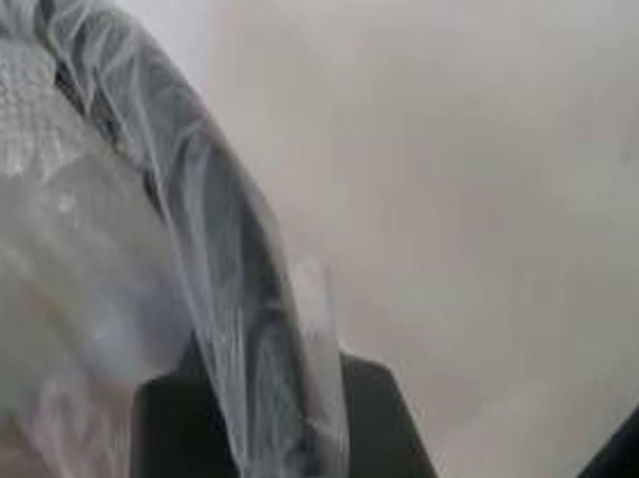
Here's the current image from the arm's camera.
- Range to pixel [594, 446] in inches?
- 20.4 in
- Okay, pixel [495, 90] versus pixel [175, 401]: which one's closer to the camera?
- Pixel [175, 401]
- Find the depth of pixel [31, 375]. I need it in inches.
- 6.5 in
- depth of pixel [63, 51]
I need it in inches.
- 4.9 in
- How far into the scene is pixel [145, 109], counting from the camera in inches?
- 4.5 in
